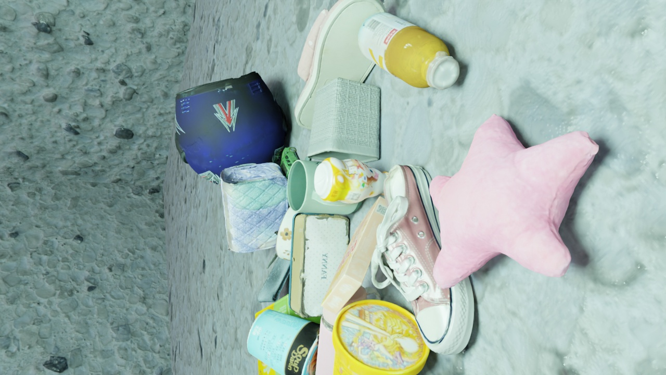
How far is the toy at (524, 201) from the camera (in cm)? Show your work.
Endpoints: (586, 133), (440, 286)
Physical size ≈ 20.0 cm
Size in pixels = sqrt((586 - 440)^2 + (286 - 133)^2) = 211 px
Focal length ≈ 480 px
Depth = focal length * physical size / size in pixels = 480 * 20.0 / 211 = 45.5 cm
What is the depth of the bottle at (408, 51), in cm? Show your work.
Endpoints: (361, 25), (456, 80)
Physical size ≈ 14.0 cm
Size in pixels = sqrt((456 - 361)^2 + (80 - 25)^2) = 110 px
Depth = focal length * physical size / size in pixels = 480 * 14.0 / 110 = 61.1 cm
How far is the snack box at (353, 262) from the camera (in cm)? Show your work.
Endpoints: (385, 199), (333, 313)
Physical size ≈ 17.1 cm
Size in pixels = sqrt((385 - 333)^2 + (313 - 199)^2) = 125 px
Depth = focal length * physical size / size in pixels = 480 * 17.1 / 125 = 65.7 cm
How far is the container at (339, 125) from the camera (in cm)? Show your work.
Endpoints: (342, 78), (342, 159)
Physical size ≈ 12.6 cm
Size in pixels = 159 - 78 = 81 px
Depth = focal length * physical size / size in pixels = 480 * 12.6 / 81 = 74.7 cm
